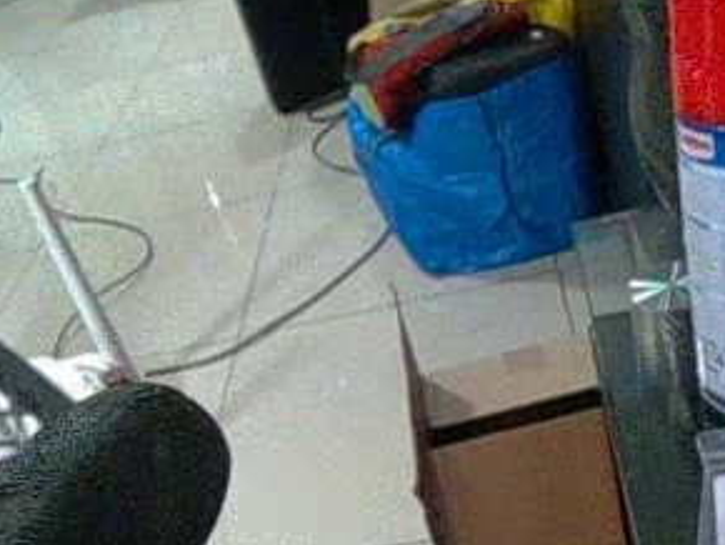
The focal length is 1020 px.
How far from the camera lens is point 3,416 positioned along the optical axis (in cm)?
21.6

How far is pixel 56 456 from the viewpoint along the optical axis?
0.265ft

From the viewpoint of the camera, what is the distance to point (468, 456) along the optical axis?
91.9 cm

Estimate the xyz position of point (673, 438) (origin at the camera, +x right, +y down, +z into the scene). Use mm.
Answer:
(142, 76, 439)

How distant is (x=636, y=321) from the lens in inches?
19.98

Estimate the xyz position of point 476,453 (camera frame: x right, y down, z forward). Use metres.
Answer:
(0.108, 0.171, 0.918)

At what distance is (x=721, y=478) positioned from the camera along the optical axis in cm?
39.9

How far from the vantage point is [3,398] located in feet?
0.702

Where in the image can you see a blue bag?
[491,151]

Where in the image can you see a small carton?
(533, 526)

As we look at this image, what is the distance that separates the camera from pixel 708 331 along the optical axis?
42.4 cm

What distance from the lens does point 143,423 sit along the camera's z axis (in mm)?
89
